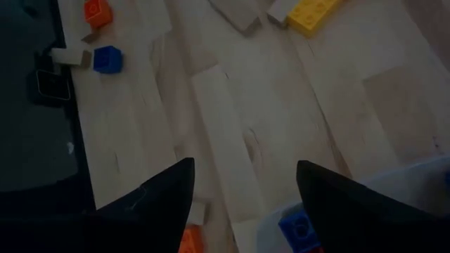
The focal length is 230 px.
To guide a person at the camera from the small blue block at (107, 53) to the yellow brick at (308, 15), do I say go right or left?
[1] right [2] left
[1]
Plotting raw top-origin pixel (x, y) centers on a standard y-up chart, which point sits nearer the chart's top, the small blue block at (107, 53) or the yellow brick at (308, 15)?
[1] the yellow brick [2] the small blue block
[2]
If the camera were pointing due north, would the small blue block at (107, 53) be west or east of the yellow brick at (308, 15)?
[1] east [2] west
[2]
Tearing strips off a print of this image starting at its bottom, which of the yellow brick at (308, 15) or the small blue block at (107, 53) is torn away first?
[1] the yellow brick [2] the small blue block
[2]
